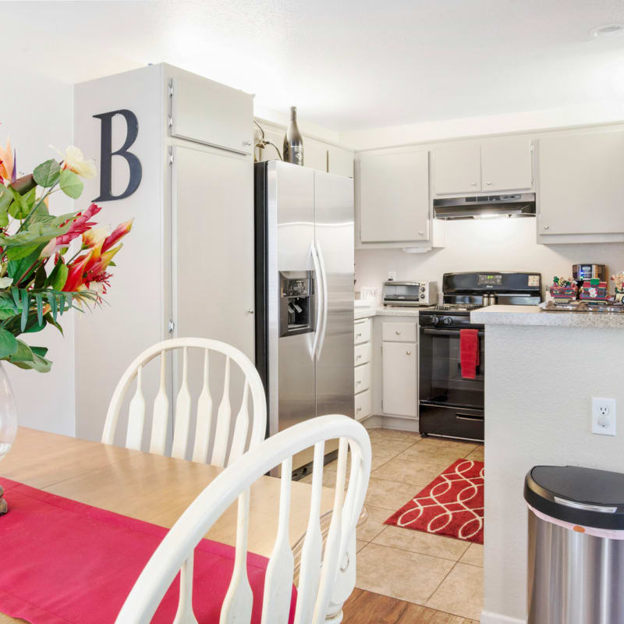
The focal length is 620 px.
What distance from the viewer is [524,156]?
4516 millimetres

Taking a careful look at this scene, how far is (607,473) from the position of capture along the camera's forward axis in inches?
70.1

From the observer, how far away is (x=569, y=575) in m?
1.63

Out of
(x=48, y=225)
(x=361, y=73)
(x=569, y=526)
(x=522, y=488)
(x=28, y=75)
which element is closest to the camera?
(x=48, y=225)

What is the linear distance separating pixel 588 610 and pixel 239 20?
2.76m

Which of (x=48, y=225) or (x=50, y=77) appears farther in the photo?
(x=50, y=77)

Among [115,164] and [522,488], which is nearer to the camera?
[522,488]

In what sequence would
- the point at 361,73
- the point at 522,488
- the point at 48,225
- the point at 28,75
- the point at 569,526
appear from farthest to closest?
the point at 361,73 > the point at 28,75 > the point at 522,488 > the point at 569,526 > the point at 48,225

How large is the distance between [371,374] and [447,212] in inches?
54.7

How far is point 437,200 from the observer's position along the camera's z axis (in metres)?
4.80

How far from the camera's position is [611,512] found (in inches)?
61.2

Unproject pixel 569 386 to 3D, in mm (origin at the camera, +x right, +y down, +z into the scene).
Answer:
(798, 231, 1923)

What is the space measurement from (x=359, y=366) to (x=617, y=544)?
3.10 metres

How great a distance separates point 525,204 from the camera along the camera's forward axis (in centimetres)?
452

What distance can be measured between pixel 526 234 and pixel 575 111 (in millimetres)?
947

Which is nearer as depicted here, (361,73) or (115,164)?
(115,164)

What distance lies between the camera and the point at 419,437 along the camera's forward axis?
4.62 m

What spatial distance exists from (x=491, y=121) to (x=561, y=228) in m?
1.04

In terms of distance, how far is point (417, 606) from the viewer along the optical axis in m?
2.25

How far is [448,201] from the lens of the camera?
4.76 m

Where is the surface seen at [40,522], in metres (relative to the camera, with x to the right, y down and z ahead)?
(-0.48, 0.37, 1.10)

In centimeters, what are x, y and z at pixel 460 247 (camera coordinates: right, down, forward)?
(122, -53, 507)

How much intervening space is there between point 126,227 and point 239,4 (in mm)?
2070
